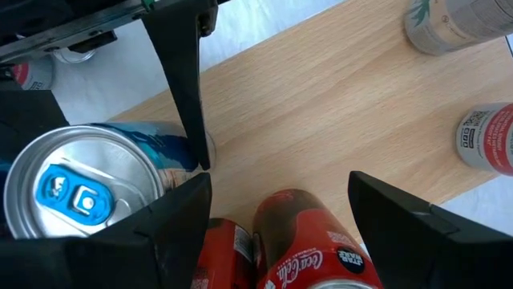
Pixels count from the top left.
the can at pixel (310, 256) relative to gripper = 15 mm right, 33 mm down, 4 mm back
